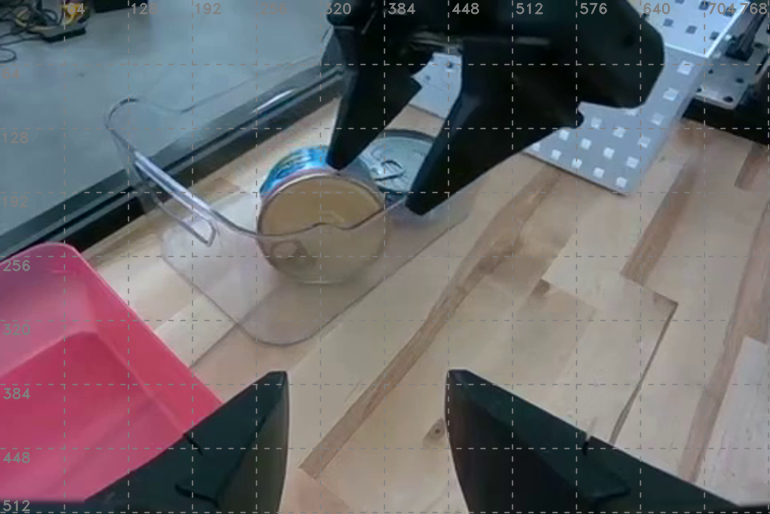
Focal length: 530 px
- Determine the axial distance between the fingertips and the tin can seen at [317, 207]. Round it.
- 24 centimetres forward.
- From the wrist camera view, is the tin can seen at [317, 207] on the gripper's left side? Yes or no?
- Yes
